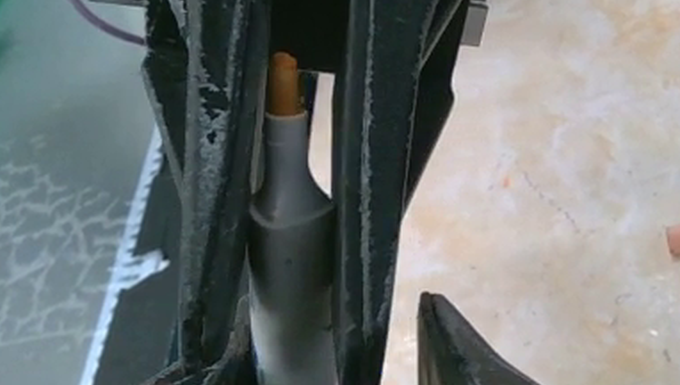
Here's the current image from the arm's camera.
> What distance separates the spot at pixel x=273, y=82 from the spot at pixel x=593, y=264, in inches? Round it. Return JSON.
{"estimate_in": 11}
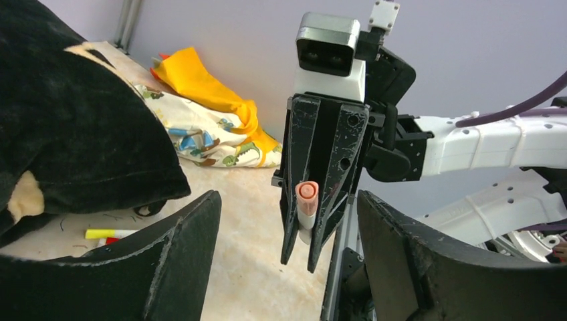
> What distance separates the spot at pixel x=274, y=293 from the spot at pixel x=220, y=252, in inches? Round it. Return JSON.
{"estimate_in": 4}
